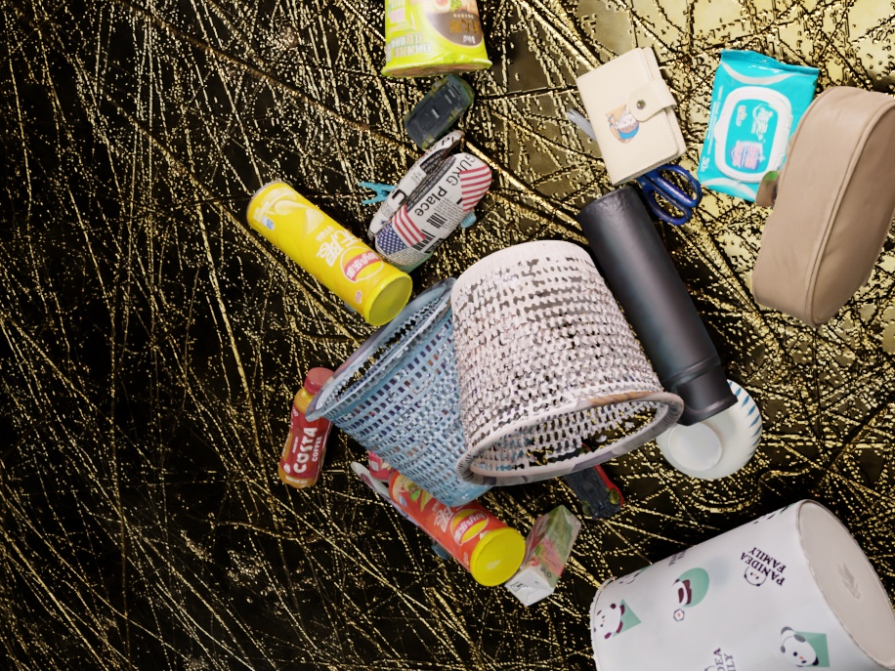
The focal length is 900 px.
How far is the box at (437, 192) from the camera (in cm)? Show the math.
Edge pixels: (379, 255), (478, 157)
Physical size across the line of sight ≈ 15.3 cm
Size in the image = √((478 − 379)² + (255 − 157)²) = 139 px
Distance = focal length × physical size / size in the image = 900 × 15.3 / 139 = 99.1 cm
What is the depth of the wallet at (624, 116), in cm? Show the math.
Edge pixels: (614, 58), (653, 169)
Physical size across the line of sight ≈ 11.6 cm
Size in the image = √((653 − 614)² + (169 − 58)²) = 118 px
Distance = focal length × physical size / size in the image = 900 × 11.6 / 118 = 88.5 cm
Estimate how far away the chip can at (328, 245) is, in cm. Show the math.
Edge pixels: (255, 193), (401, 310)
Physical size across the line of sight ≈ 22.0 cm
Size in the image = √((401 − 255)² + (310 − 193)²) = 187 px
Distance = focal length × physical size / size in the image = 900 × 22.0 / 187 = 105.9 cm
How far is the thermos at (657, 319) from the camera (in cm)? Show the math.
Edge pixels: (601, 197), (709, 417)
Physical size across the line of sight ≈ 25.1 cm
Size in the image = √((709 − 601)² + (417 − 197)²) = 245 px
Distance = focal length × physical size / size in the image = 900 × 25.1 / 245 = 92.2 cm
